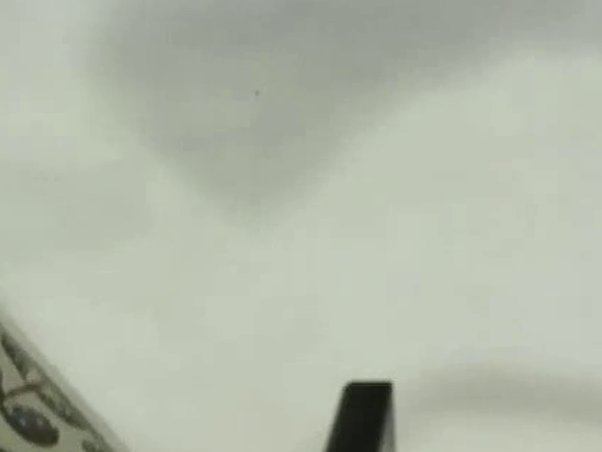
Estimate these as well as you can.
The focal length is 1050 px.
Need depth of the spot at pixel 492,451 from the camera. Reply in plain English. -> Approximately 35.5 cm.
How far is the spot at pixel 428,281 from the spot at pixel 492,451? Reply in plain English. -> Around 6.4 cm.
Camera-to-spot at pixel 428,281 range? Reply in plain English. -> That's 35.6 cm.
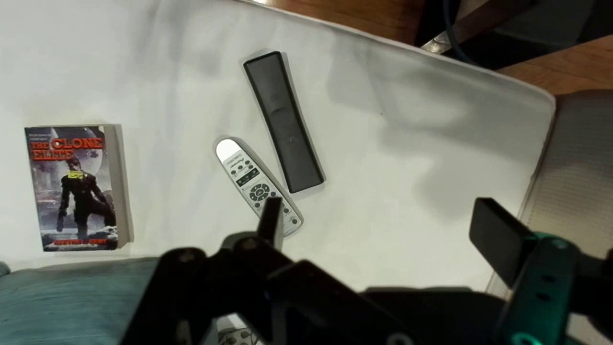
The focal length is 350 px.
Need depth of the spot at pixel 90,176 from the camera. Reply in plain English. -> Approximately 47.3 cm.
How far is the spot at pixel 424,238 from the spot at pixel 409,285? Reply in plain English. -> Around 7.9 cm.
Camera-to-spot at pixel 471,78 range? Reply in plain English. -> That's 51.4 cm.
